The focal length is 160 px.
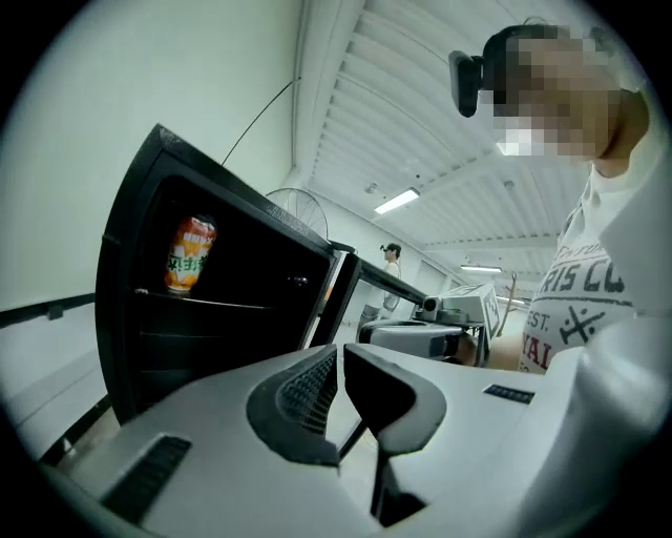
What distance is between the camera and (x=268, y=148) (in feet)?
4.64

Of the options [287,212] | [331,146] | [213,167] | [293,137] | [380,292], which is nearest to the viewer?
[213,167]

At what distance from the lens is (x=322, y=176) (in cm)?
320.4

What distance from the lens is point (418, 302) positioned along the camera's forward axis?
0.45m

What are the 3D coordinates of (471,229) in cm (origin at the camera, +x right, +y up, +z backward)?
(271.1, 76.3, -259.2)

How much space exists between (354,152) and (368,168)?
0.39 m

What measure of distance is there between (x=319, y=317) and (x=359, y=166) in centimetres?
290.7

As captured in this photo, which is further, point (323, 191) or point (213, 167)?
point (323, 191)

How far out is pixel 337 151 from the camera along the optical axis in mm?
2322

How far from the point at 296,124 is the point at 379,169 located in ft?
4.85

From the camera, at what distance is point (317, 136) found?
6.536ft

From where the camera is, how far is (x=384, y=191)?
294.2cm

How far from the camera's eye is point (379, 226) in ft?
13.70

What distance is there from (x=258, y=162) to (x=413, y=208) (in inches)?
112.17

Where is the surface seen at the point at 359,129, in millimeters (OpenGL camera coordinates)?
(295, 1856, -1728)

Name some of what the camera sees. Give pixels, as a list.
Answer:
- can (189, 254)

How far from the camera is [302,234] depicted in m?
0.25

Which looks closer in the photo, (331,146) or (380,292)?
(380,292)
